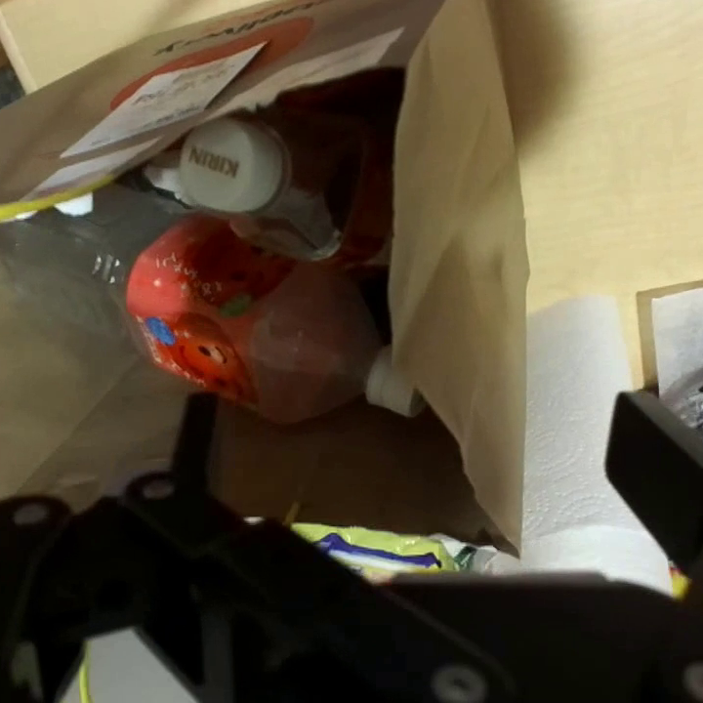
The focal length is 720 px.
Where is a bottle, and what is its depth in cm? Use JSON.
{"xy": [254, 318], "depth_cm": 31.4}
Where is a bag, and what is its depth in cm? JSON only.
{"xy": [2, 413], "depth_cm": 44.3}
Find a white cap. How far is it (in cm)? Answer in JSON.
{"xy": [240, 184], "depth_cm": 26.9}
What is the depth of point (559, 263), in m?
0.617
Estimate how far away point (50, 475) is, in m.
0.435
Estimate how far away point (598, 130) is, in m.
0.554
